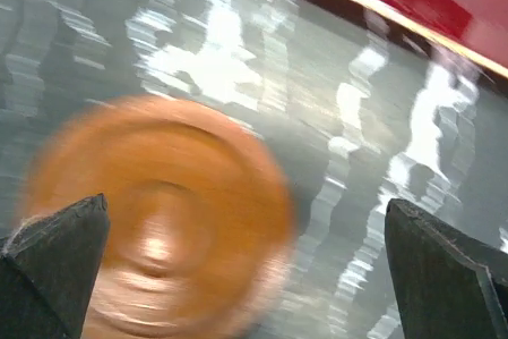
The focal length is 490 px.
Input: Find the depth of the brown saucer near [184, 174]. Measure in centimeters. Use a full sentence.
Output: Seen from the camera, the brown saucer near [184, 174] lies at a depth of 20.6 centimetres.
Input: What direction, left or right, puts the gripper in line with the brown saucer near [184, 174]? Use a full sentence.
Output: Compared with the jaws, the brown saucer near [184, 174] is off to the left.
